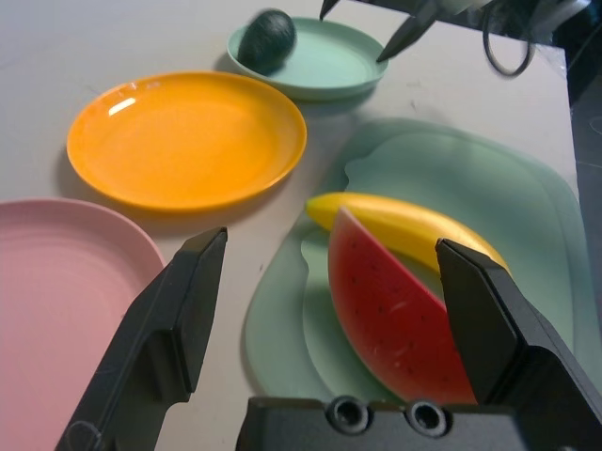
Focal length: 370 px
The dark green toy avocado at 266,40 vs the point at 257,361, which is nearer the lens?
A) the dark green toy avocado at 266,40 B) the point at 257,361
B
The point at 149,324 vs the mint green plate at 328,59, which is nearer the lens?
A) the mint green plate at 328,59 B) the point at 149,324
B
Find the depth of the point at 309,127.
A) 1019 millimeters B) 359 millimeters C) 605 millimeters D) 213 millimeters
B
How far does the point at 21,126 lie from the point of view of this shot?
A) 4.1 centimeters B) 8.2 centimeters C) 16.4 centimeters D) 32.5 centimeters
D
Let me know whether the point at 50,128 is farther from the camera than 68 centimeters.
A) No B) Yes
A
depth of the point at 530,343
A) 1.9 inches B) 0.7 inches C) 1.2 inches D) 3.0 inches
D
